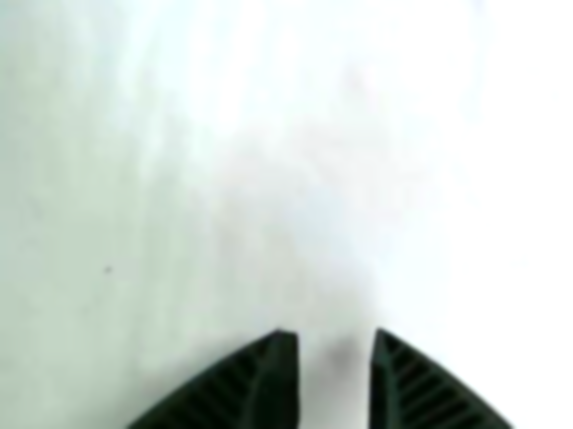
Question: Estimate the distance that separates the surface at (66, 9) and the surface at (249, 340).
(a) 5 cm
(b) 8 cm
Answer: b

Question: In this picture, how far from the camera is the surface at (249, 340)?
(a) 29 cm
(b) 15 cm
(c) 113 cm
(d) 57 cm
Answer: b

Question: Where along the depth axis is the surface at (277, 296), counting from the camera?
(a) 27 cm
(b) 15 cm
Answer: b

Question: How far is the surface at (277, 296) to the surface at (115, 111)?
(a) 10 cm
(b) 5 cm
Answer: b

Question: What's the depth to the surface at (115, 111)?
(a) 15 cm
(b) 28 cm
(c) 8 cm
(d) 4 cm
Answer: a

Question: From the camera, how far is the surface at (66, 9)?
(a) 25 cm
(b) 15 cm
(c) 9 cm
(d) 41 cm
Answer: b

